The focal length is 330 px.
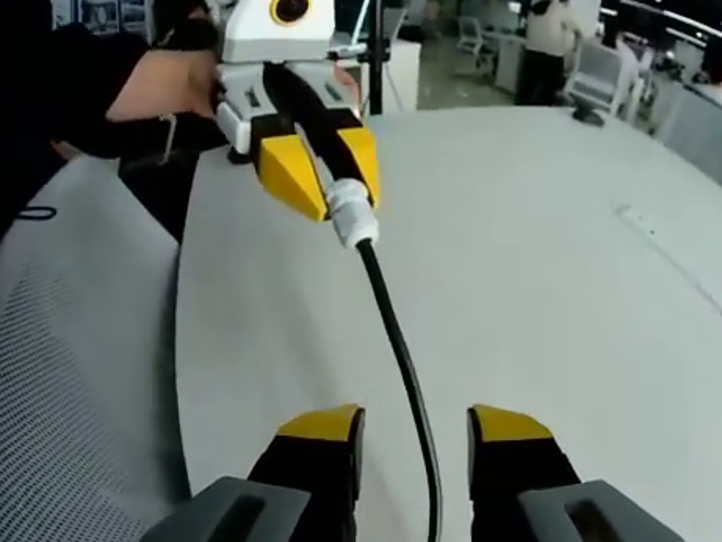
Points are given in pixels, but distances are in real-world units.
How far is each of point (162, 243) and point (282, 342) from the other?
211 millimetres

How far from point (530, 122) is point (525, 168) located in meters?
0.27

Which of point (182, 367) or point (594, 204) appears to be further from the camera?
point (594, 204)

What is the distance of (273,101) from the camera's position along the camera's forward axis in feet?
0.59

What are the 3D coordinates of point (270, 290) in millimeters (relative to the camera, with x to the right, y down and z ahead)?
(-86, 19, 305)

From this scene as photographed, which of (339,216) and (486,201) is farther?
(486,201)

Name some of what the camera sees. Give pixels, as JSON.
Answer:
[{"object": "cable gland", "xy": [354, 216]}]

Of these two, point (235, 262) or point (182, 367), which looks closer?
point (182, 367)

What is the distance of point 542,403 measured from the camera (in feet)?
0.68

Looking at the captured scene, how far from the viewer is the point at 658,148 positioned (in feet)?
1.96

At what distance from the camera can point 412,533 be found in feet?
0.51

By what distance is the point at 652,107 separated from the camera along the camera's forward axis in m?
2.91

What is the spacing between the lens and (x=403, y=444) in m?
0.20

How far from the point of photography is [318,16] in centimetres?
17.1

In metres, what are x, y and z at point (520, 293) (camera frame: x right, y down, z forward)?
(0.148, 0.023, 0.284)

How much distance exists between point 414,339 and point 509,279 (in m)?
0.12

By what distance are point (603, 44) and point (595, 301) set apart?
8.921ft

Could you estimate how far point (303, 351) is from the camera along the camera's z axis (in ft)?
0.84
